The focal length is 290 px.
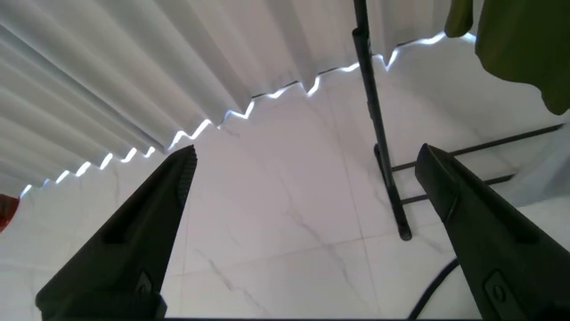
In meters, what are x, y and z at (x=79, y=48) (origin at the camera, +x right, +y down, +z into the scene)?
(-0.842, -0.467, 1.186)

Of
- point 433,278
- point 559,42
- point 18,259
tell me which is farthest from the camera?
point 18,259

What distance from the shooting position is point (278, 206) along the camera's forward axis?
4.232 ft

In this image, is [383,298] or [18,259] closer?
[383,298]

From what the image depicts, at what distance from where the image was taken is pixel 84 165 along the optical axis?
1.882 metres

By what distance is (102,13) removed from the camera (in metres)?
1.090

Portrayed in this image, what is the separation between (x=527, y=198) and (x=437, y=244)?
327mm

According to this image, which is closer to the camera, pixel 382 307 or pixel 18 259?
pixel 382 307

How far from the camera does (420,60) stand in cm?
138.9

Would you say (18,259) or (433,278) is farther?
(18,259)

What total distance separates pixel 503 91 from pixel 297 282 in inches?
44.75

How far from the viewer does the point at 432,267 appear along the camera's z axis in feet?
3.146

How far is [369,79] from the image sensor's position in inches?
24.75

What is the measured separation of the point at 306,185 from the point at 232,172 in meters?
0.419

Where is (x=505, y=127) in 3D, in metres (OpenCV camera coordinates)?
(0.862, -0.131, 1.105)

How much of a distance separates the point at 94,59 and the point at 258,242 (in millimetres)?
1060

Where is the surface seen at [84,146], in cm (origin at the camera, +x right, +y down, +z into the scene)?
(-118.9, -8.5, 171.4)

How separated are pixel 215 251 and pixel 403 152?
0.914m

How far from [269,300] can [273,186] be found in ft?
1.593

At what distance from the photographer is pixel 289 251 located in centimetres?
116.7

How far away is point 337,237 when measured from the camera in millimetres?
1126

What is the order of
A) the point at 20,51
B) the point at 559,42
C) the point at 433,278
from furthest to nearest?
the point at 20,51 → the point at 433,278 → the point at 559,42

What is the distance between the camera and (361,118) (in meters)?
1.356
